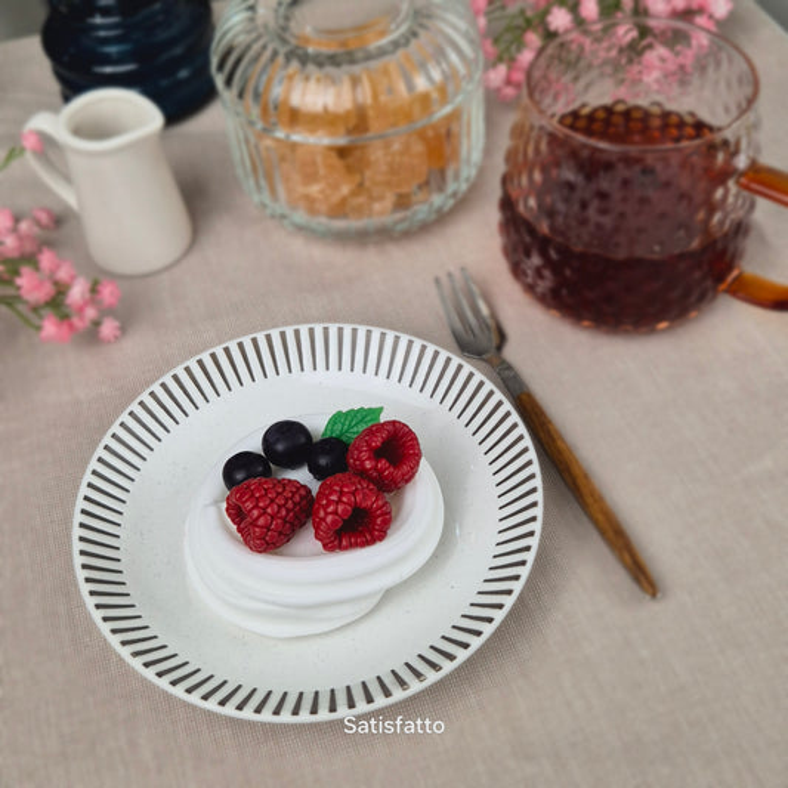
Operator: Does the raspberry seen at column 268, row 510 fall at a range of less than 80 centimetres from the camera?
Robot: yes
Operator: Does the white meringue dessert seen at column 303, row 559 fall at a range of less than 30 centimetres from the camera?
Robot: no
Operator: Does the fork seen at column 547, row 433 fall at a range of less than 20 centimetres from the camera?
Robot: no
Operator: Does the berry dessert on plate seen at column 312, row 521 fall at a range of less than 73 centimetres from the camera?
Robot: yes
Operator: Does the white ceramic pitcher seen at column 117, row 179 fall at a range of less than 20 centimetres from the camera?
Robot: no
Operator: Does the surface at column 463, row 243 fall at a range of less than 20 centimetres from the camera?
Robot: no
